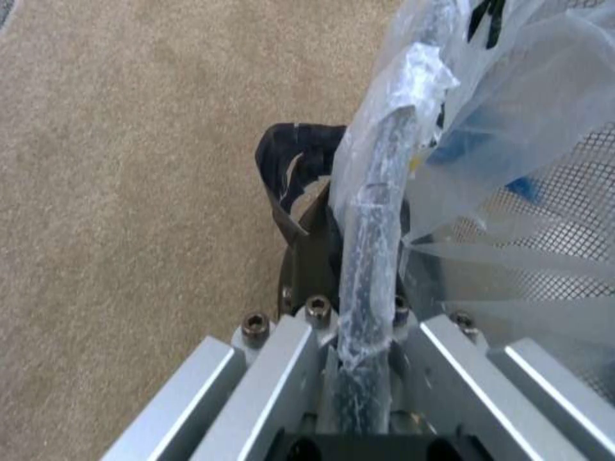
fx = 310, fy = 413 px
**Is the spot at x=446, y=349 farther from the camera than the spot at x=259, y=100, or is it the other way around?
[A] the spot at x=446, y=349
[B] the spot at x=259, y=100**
B

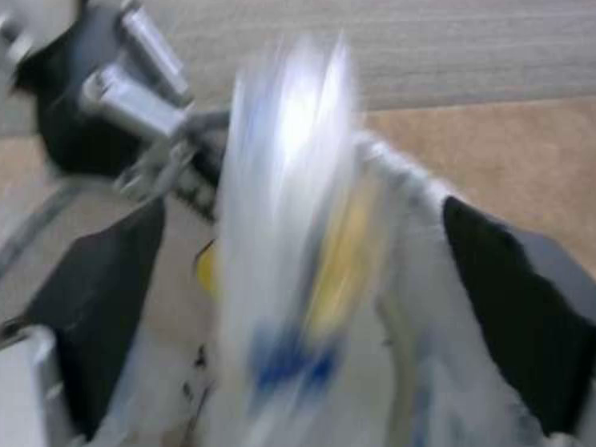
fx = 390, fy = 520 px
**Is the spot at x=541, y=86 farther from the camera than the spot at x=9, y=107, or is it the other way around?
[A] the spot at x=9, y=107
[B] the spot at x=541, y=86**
B

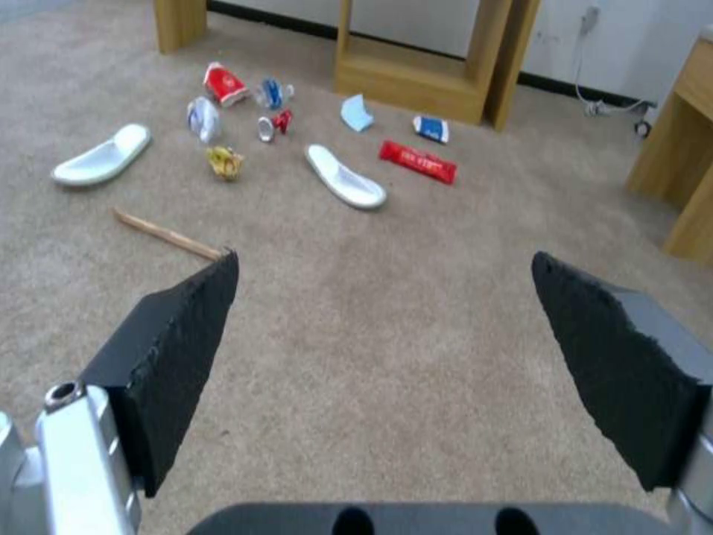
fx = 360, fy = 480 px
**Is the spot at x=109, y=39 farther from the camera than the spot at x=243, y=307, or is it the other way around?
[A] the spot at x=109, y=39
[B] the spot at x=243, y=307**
A

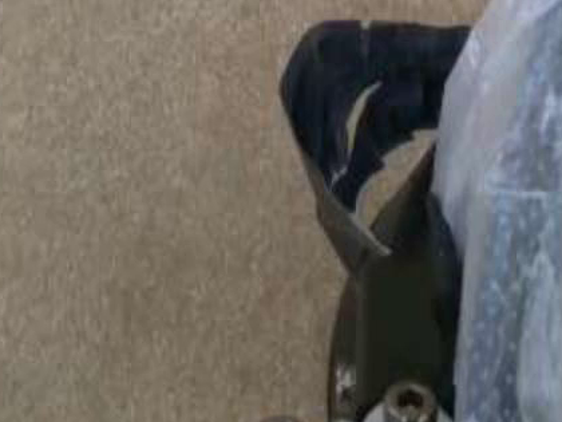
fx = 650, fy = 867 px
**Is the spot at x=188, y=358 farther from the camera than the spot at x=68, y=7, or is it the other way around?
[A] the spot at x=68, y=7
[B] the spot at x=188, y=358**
A

